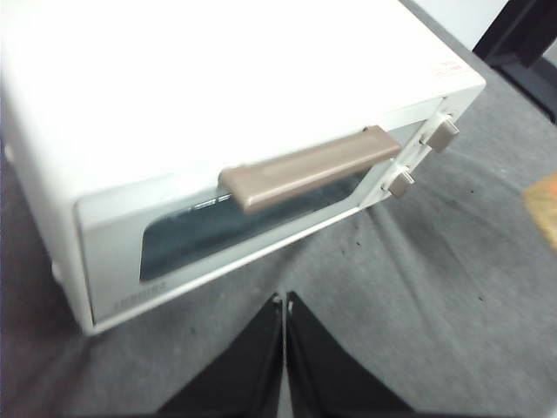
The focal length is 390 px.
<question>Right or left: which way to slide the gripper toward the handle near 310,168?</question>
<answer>right</answer>
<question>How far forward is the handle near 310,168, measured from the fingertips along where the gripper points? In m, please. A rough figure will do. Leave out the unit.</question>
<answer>0.12</answer>
